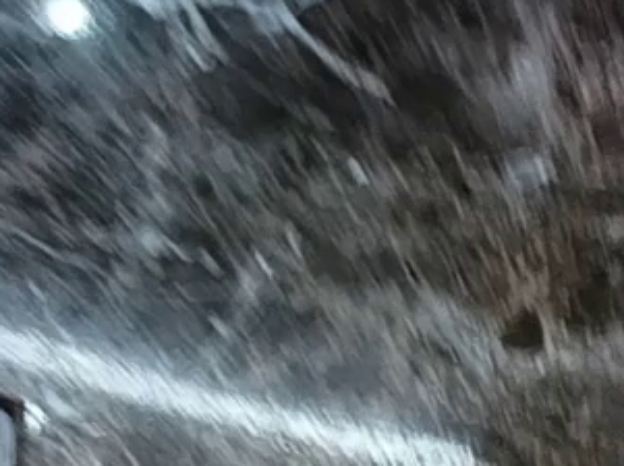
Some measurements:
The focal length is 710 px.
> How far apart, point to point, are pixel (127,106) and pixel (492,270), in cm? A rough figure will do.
14 cm.
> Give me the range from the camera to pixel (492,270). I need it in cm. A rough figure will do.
23 cm.
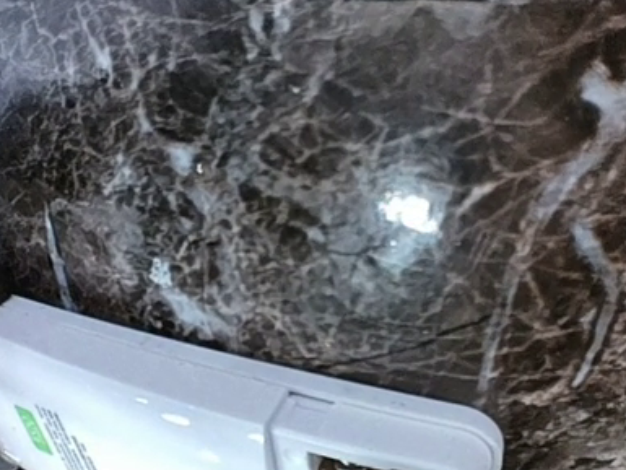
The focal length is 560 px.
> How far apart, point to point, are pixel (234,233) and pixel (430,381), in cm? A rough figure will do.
4 cm.
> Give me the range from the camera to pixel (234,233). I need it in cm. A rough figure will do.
9 cm.
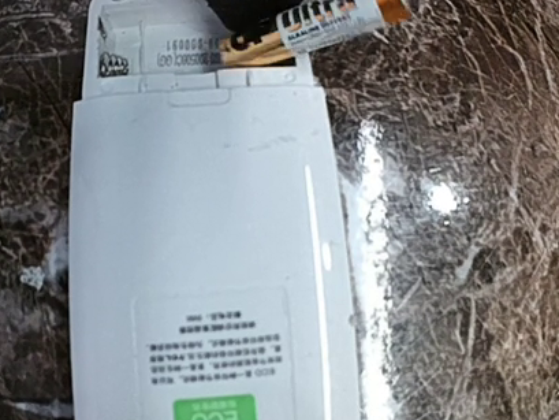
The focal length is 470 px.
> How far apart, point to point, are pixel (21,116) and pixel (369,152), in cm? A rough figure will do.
9 cm.
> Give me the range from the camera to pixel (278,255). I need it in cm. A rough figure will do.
9 cm.
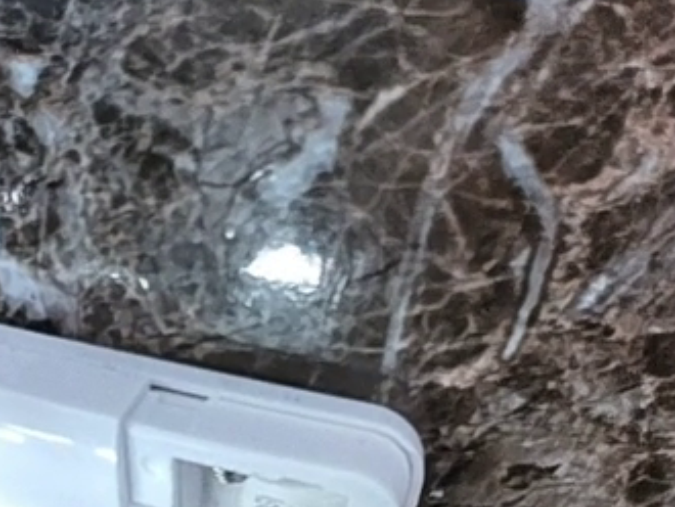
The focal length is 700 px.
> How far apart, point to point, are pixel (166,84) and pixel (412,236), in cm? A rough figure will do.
3 cm.
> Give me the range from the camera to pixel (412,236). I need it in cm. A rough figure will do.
8 cm.
